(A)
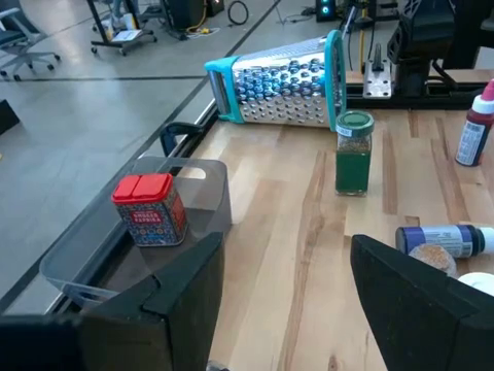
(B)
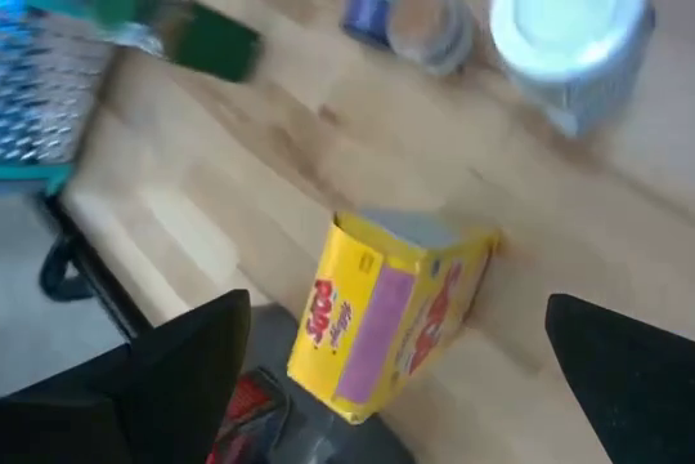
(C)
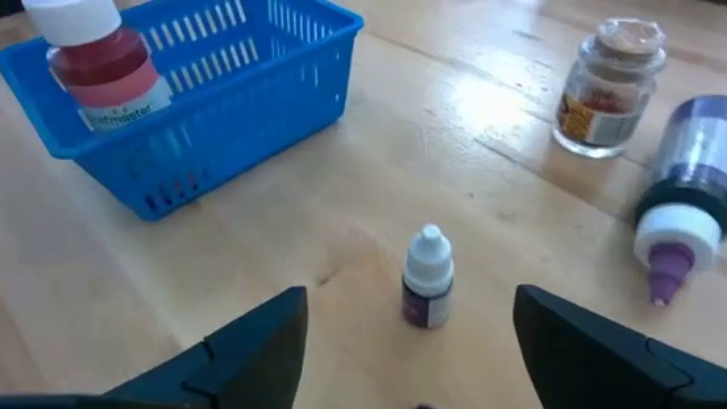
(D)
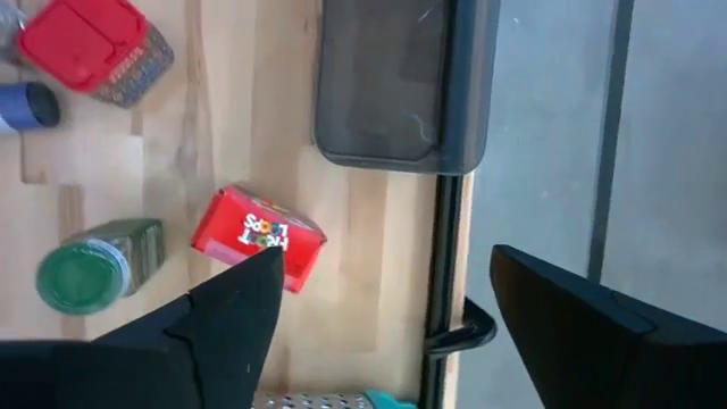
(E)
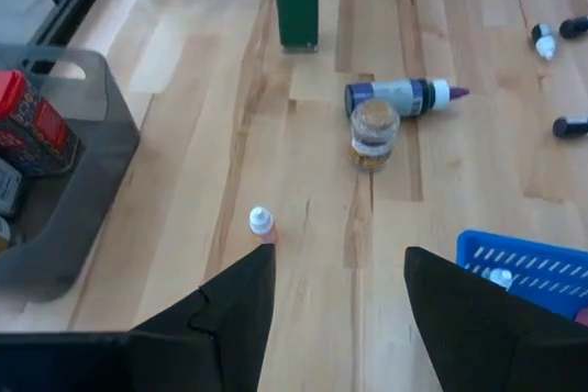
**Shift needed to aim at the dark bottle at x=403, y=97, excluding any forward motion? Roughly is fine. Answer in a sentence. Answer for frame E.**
The offset is 3 inches to the right and 1 inch up.

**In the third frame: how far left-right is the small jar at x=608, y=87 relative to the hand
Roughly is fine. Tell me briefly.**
Maybe 4 inches to the right.

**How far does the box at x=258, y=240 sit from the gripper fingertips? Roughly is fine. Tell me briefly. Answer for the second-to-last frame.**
Approximately 5 inches.

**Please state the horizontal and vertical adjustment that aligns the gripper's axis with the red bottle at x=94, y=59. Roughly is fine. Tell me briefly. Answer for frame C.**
You'd go 5 inches to the left and 2 inches up.

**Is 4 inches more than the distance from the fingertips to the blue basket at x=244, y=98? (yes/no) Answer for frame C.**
no

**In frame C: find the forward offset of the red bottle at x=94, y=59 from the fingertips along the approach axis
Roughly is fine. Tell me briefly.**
Roughly 3 inches.

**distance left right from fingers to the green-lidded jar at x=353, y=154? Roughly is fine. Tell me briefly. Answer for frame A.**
Maybe 4 inches to the right.

